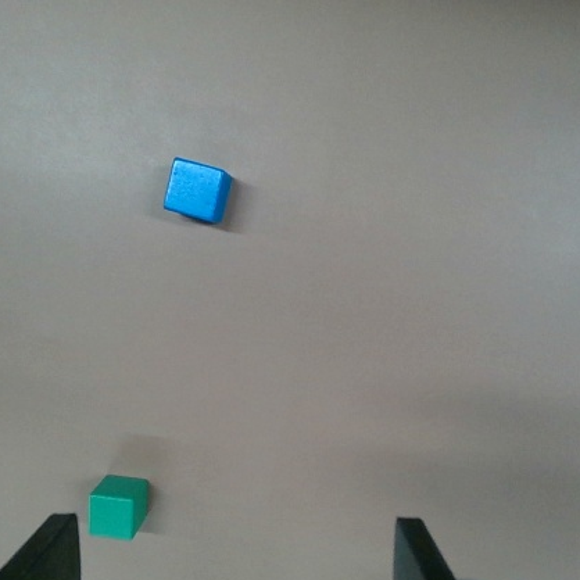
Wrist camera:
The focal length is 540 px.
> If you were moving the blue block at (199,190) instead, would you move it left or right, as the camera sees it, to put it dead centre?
right
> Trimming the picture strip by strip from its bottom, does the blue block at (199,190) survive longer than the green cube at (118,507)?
yes
